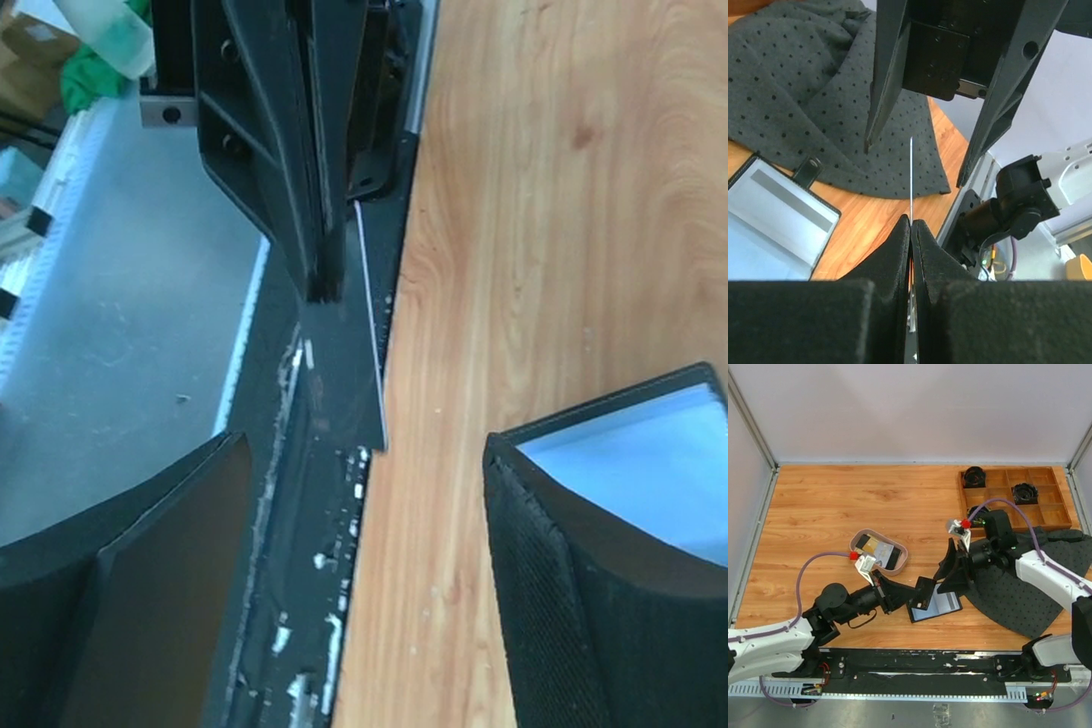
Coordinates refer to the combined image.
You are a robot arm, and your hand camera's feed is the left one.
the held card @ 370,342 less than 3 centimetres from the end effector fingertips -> no
